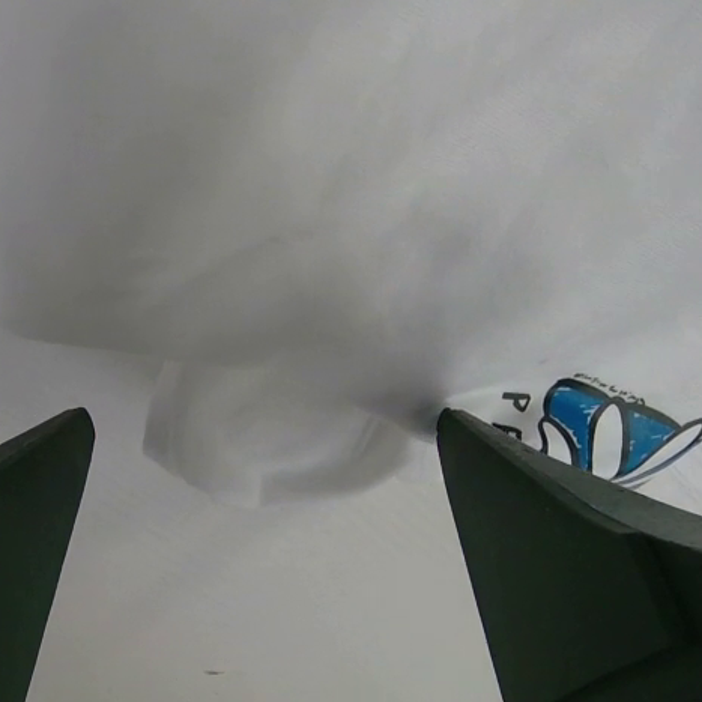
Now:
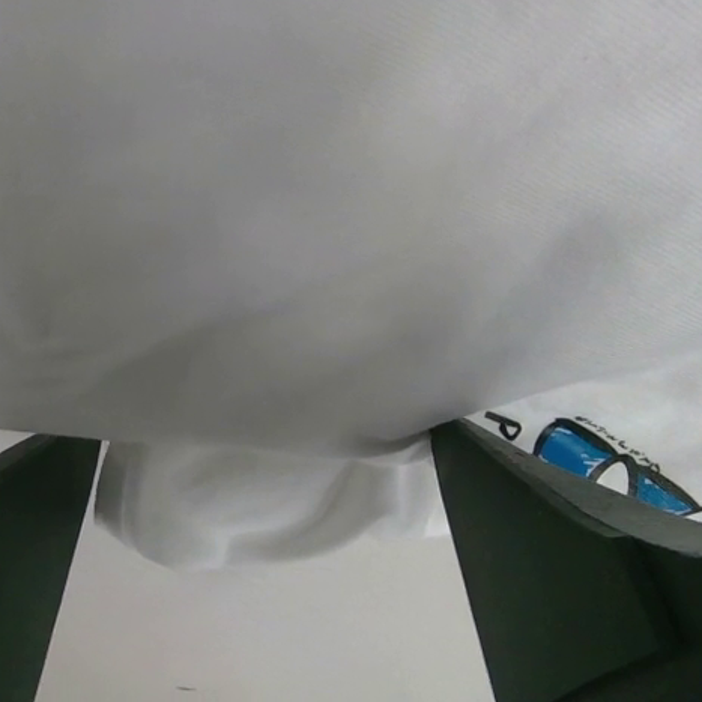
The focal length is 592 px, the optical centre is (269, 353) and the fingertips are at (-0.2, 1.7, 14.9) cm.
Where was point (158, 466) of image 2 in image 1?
[205, 393]
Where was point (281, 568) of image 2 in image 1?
[310, 511]
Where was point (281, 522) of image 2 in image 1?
[311, 462]
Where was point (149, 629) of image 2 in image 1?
[182, 602]
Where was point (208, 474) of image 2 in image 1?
[249, 404]
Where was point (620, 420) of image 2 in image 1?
[610, 366]
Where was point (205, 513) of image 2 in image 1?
[243, 444]
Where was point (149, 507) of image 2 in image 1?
[194, 432]
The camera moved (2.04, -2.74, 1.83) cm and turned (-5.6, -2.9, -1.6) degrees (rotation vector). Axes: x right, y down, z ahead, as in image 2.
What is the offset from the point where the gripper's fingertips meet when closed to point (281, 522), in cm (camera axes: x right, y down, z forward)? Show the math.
Match in image 1: (311, 462)
Lens distortion: small
Without the rotation = (311, 462) rotated by (5.6, 2.9, 1.6) degrees = (338, 405)
Parallax in y = 405 - 522 = -117 px
Pixels from centre = 405 - 353 = 52 px
Depth = (focal length * move down - pixels from centre * move ahead) / parallax = (592 * (-2.74) - 52 * 1.83) / (-117) = (-1622.08 - 95.16) / (-117) = -1717.24 / (-117) = 14.7 cm
Right of the camera = (x - centre x) * depth / focal length = (281 - 269) * 14.7 / 592 = 0.3 cm
Down from the camera = (y - centre y) * depth / focal length = (522 - 353) * 14.7 / 592 = 4.2 cm
From the fingertips = (right, down, depth) - fingertips = (0.3, 4.2, 14.7) - (-0.2, 1.7, 14.9) = (0.5, 2.5, -0.2) cm
Is that point where the fingertips would close? maybe
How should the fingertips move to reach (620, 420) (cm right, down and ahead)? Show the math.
Match in image 1: (610, 366)
Lens distortion: small
Without the rotation = (610, 366) rotated by (5.6, 2.9, 1.6) degrees = (652, 318)
Parallax in y = 318 - 420 = -102 px
Pixels from centre = 318 - 353 = -35 px
Depth = (focal length * move down - pixels from centre * move ahead) / parallax = (592 * (-2.74) - (-35) * 1.83) / (-102) = (-1622.08 - (-64.05)) / (-102) = -1558.03 / (-102) = 15.3 cm
Right of the camera = (x - centre x) * depth / focal length = (620 - 269) * 15.3 / 592 = 9.1 cm
Down from the camera = (y - centre y) * depth / focal length = (420 - 353) * 15.3 / 592 = 1.7 cm
From the fingertips = (right, down, depth) - fingertips = (9.1, 1.7, 15.3) - (-0.2, 1.7, 14.9) = (9.3, 0.0, 0.4) cm
Is that point where the fingertips would close? no
